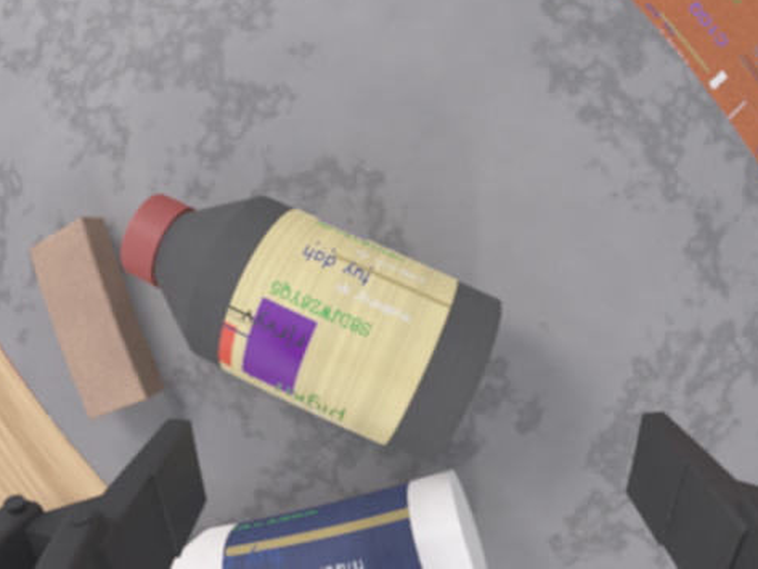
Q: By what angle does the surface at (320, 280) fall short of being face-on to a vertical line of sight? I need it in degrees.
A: 31 degrees
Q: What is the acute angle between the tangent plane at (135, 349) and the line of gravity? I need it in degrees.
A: 1 degree
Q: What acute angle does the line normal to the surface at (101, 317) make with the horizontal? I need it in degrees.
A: 89 degrees
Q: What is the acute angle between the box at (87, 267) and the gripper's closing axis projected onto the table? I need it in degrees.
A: 69 degrees
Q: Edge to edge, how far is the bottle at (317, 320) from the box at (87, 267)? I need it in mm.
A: 25 millimeters
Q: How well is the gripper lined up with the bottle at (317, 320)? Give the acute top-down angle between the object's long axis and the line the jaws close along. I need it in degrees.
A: 24 degrees
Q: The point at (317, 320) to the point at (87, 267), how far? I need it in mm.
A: 112 millimeters
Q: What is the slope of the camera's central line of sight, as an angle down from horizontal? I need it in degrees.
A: 82 degrees
